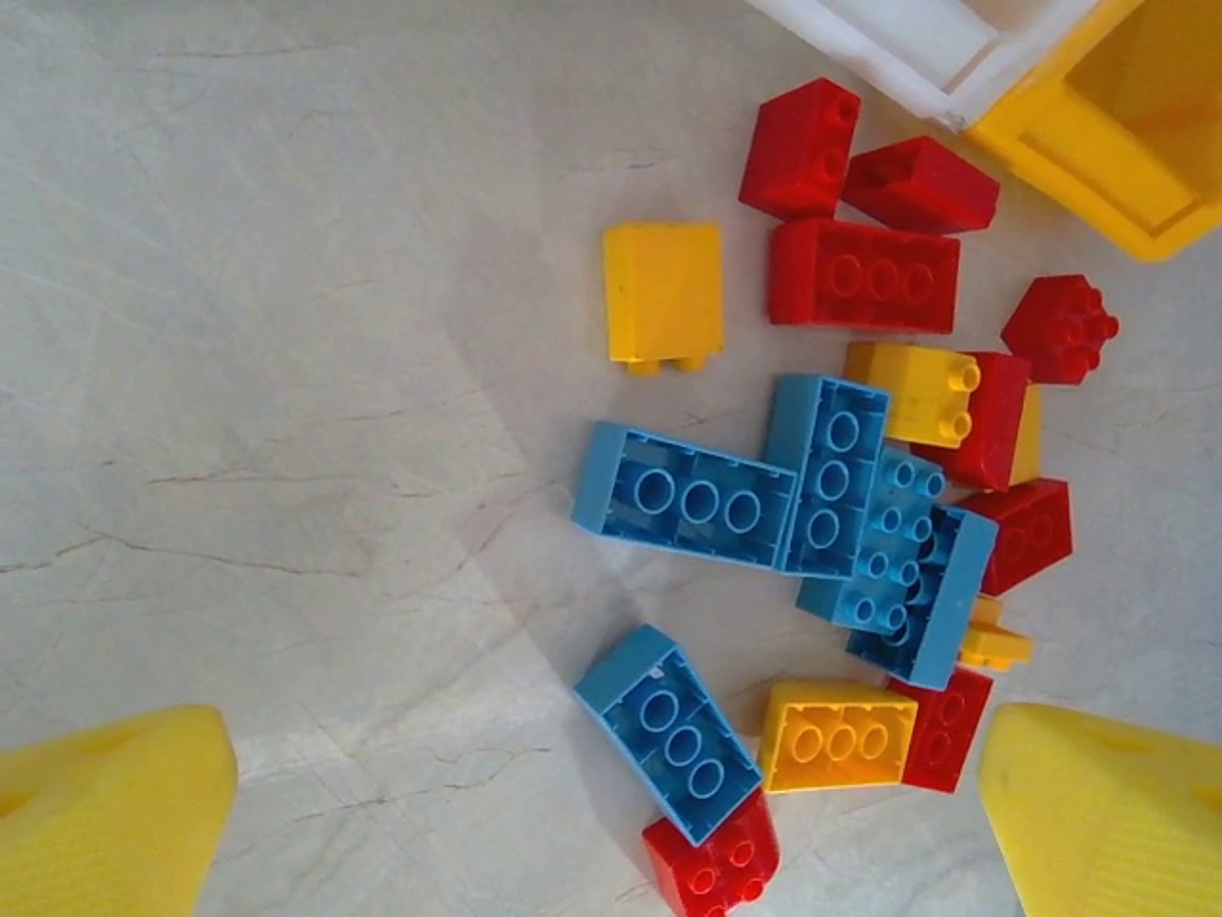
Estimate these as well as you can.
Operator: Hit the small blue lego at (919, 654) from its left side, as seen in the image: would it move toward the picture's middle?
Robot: no
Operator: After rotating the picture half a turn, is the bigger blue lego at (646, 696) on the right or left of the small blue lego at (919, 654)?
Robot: right
